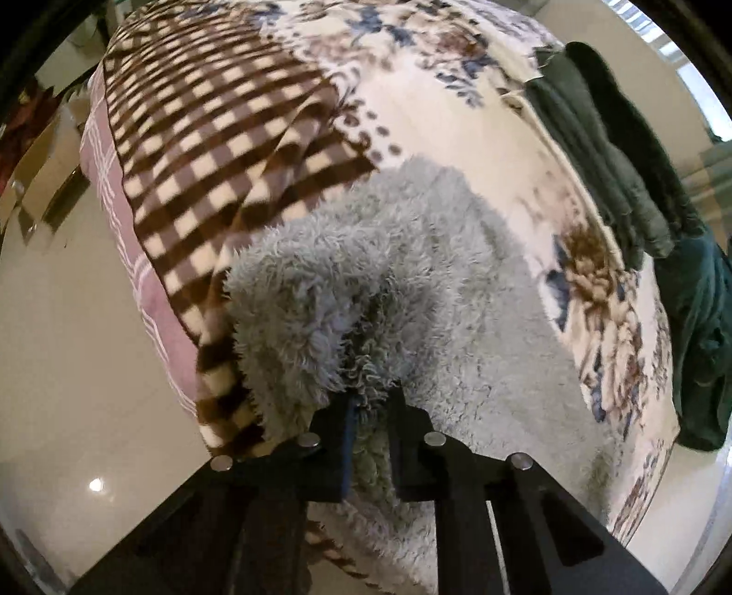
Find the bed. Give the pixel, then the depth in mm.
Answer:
(458,117), 237 mm

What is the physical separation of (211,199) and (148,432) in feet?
2.073

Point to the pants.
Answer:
[412, 283]

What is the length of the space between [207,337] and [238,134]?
0.462 feet

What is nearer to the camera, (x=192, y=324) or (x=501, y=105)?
(x=192, y=324)

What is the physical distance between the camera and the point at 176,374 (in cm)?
16.8

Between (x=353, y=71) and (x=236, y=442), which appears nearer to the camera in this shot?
(x=236, y=442)

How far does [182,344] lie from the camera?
0.159 meters

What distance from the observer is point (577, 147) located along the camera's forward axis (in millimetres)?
257

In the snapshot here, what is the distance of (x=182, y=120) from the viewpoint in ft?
0.506

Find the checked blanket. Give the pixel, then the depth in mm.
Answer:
(218, 149), 158 mm

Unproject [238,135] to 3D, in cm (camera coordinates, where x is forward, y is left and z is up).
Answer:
(16.2, 9.1, 11.6)

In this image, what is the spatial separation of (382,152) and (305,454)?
20.3 centimetres

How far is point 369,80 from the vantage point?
21.3cm

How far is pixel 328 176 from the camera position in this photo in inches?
7.04

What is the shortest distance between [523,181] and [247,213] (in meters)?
0.267

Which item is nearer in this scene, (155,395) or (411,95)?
(411,95)

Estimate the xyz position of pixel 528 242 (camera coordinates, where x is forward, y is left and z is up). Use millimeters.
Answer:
(234, -155, 54)

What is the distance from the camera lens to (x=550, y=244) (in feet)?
0.809

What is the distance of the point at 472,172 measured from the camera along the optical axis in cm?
22.5
